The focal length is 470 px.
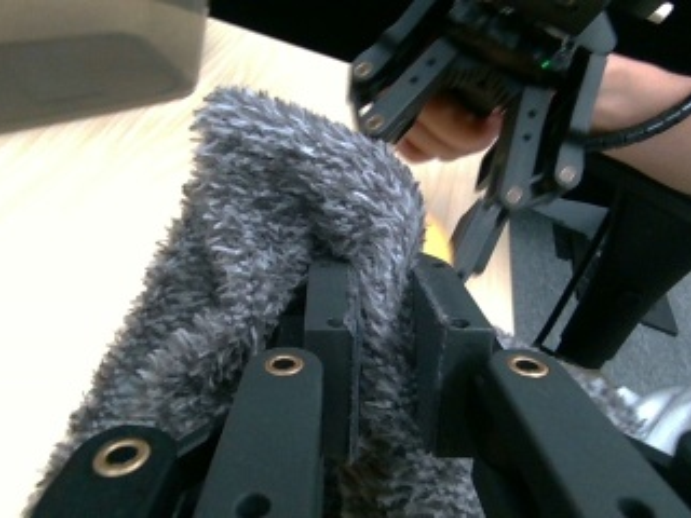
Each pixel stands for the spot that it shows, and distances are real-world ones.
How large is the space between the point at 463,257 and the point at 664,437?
0.284m

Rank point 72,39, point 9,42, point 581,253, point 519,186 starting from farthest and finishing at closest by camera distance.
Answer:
point 581,253 → point 72,39 → point 9,42 → point 519,186

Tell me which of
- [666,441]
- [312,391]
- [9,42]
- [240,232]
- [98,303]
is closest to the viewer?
[312,391]

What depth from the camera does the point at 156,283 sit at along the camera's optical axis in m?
0.091

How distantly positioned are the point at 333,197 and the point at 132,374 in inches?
2.00

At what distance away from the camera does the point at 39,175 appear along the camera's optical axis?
0.954 feet

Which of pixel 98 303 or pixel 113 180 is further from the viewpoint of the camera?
pixel 113 180

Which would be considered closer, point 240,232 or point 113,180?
point 240,232

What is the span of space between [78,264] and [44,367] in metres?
0.064

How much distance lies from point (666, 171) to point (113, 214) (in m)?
0.392

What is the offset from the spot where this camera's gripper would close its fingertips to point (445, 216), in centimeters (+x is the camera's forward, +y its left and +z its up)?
(25.3, -7.1, 4.0)

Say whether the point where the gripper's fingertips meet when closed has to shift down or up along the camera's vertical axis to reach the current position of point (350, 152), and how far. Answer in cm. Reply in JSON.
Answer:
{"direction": "up", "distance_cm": 2.8}

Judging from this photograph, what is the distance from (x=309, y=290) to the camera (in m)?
0.082

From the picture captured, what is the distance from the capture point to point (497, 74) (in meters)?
0.187

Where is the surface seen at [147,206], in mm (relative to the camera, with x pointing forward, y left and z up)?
(296, 126, 34)

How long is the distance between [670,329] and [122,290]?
1.507m

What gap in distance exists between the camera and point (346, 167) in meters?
0.087

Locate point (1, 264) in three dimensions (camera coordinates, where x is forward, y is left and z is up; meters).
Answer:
(0.241, 0.182, -0.003)

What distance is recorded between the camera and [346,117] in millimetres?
433

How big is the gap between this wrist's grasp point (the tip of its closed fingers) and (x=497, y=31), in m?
0.125

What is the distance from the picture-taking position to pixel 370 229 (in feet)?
0.285

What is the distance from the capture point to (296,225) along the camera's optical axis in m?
0.090

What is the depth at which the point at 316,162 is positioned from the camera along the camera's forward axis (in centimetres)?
8.5

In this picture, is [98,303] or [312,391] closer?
[312,391]

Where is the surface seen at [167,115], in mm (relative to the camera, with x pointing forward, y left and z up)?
(366, 141, 113)

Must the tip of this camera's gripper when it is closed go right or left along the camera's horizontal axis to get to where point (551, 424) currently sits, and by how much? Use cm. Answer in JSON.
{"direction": "right", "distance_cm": 1.8}

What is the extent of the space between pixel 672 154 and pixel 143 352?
14.98 inches
